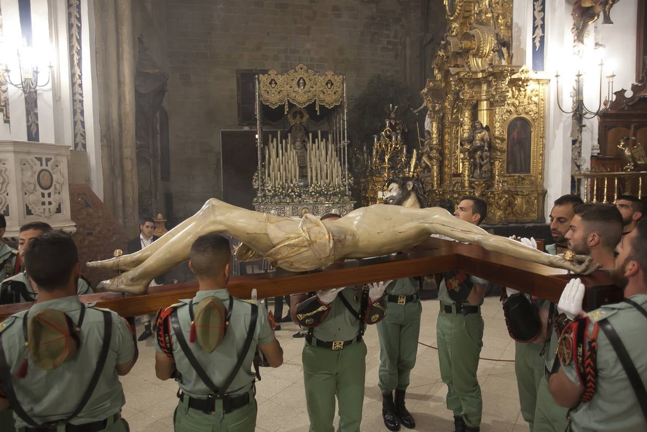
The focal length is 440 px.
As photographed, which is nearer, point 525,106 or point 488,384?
point 488,384

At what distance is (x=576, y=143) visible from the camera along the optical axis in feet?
25.1

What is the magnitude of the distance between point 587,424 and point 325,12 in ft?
49.2

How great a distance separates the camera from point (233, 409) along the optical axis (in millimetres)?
2040

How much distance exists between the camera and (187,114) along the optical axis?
44.9ft

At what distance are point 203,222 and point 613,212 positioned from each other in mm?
2038

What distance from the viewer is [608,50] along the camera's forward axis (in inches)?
300

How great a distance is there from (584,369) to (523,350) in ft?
3.95

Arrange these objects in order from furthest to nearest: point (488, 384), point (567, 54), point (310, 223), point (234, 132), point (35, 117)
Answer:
point (234, 132) → point (567, 54) → point (35, 117) → point (488, 384) → point (310, 223)

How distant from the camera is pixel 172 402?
400 cm

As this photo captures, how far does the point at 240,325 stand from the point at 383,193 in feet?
21.6

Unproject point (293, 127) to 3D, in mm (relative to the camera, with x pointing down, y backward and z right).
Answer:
(-2132, -10574, -727)

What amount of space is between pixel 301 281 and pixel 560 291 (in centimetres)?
117

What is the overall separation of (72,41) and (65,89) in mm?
832

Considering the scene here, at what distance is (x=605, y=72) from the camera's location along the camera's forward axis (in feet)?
24.6

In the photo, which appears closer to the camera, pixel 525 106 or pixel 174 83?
pixel 525 106

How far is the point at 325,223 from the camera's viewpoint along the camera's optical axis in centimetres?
244

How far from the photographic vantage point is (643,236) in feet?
4.93

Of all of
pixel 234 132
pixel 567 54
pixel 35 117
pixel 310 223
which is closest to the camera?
pixel 310 223

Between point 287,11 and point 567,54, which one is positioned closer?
point 567,54

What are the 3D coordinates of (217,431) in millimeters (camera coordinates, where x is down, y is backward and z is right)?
(1000, -2028, -493)

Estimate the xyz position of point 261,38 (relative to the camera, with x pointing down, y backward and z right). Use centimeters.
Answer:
(-574, -1419, -199)

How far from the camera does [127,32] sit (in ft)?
28.5
